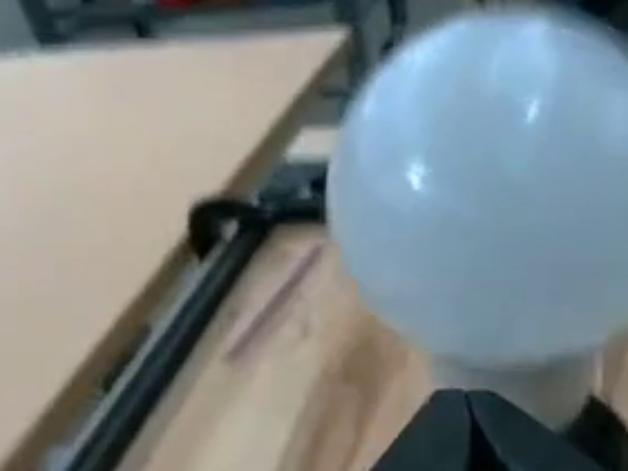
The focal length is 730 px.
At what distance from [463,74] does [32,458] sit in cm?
45.2

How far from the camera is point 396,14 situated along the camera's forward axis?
112.57 inches

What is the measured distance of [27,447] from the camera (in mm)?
489

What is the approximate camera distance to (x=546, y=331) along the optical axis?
0.12 meters

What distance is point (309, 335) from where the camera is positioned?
521mm

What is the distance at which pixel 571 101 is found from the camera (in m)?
0.12

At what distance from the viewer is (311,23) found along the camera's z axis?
2560mm

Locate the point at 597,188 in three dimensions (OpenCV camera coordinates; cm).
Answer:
(4.8, -0.8, 12.0)

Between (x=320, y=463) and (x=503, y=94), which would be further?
(x=320, y=463)

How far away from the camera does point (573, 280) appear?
121 millimetres

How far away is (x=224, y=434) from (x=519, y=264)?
37.3 cm

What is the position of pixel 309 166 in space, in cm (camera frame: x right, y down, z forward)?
(-0.2, -6.4, 69.5)

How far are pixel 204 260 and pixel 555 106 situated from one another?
1.789ft

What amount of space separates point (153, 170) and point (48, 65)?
0.50 metres

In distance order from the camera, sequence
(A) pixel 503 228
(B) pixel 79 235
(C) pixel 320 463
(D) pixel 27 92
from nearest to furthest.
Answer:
1. (A) pixel 503 228
2. (C) pixel 320 463
3. (B) pixel 79 235
4. (D) pixel 27 92

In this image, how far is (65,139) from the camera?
920 mm

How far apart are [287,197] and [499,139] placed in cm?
53.6

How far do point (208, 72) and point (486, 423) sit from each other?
0.96 meters

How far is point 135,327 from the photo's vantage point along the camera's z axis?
0.59 m

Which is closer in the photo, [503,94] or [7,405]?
[503,94]

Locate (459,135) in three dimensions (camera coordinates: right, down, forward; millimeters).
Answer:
(25, -17, 122)

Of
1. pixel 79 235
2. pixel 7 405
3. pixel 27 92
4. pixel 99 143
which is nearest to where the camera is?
pixel 7 405

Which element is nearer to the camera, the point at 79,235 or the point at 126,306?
the point at 126,306
